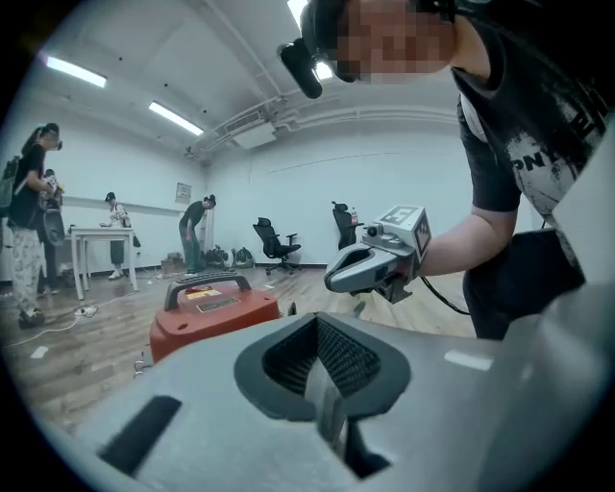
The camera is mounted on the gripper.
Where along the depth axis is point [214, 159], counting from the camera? 3.248 m
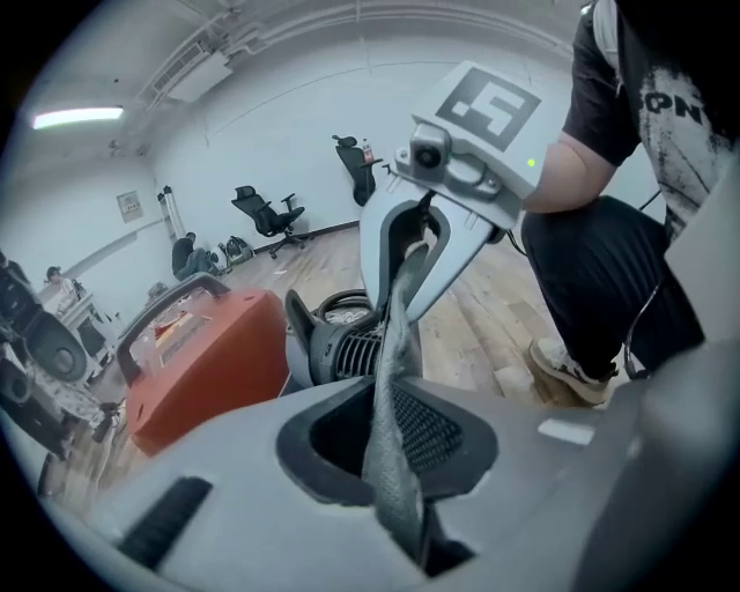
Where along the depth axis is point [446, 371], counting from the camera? 0.466 m
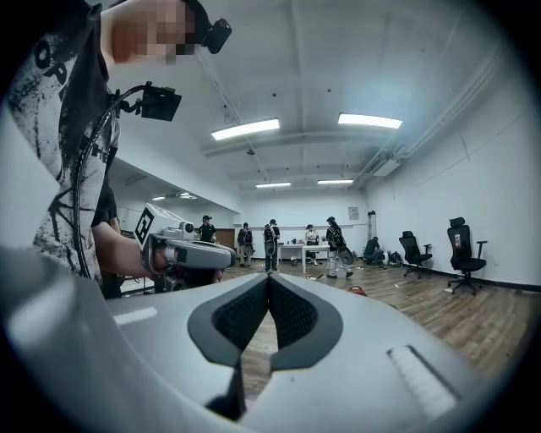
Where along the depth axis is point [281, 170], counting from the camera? 4.372 m
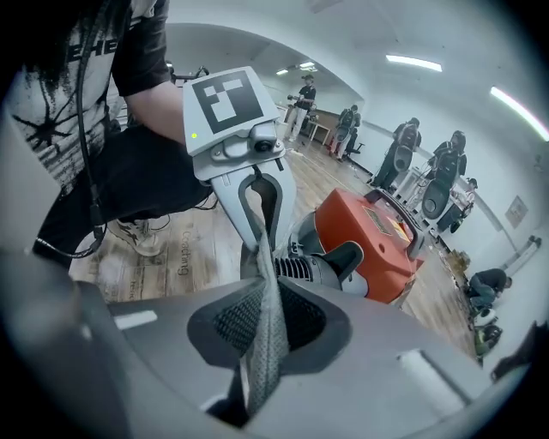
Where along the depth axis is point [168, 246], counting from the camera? 0.433 m
